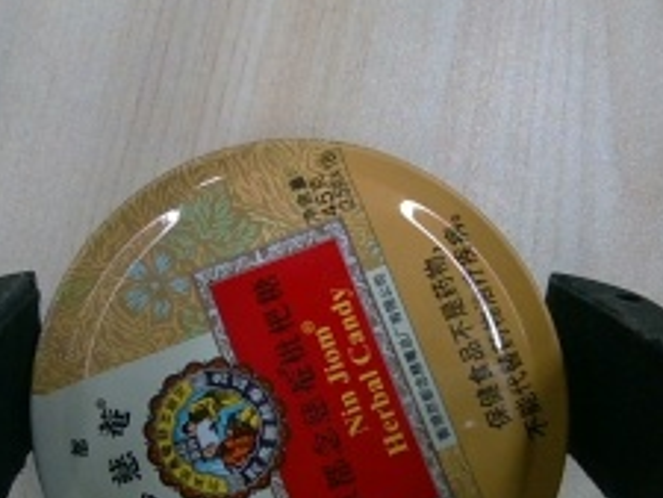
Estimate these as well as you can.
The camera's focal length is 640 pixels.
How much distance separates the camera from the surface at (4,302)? 77 mm
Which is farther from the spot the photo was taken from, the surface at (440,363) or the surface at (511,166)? The surface at (511,166)
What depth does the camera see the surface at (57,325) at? 80 mm
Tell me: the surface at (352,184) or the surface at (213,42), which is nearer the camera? The surface at (352,184)
